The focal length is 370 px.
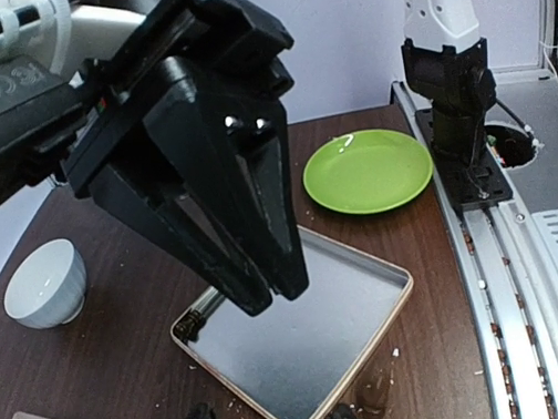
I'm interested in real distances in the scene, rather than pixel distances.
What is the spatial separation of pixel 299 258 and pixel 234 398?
0.683 feet

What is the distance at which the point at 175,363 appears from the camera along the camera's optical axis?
1.052ft

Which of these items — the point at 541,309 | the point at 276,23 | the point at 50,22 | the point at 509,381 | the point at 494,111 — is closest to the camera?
the point at 50,22

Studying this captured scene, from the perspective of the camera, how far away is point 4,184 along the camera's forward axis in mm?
70

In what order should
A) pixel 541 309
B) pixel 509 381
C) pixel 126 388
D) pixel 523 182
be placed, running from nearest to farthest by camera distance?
pixel 509 381, pixel 541 309, pixel 126 388, pixel 523 182

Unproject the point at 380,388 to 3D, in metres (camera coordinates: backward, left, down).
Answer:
(-0.255, -0.078, 0.135)

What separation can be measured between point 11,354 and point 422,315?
49.8cm

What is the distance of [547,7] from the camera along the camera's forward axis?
437mm

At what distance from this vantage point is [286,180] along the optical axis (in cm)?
14.2

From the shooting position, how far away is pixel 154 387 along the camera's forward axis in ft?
1.006

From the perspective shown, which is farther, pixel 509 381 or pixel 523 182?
pixel 523 182

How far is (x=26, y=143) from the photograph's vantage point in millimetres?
64

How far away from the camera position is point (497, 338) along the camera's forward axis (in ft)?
0.844

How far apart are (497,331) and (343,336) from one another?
0.131 metres

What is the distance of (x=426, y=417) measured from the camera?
0.743 ft

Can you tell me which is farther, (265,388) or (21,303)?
(21,303)

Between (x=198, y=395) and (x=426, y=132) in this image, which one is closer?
(x=198, y=395)

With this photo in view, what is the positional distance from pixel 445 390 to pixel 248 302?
19.8 centimetres

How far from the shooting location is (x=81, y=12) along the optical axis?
0.272 feet

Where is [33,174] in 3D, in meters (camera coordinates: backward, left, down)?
(-0.080, 0.061, -0.009)

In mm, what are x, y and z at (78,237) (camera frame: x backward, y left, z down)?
(-530, 317, 42)

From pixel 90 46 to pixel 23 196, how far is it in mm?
730

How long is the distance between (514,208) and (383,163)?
163 mm
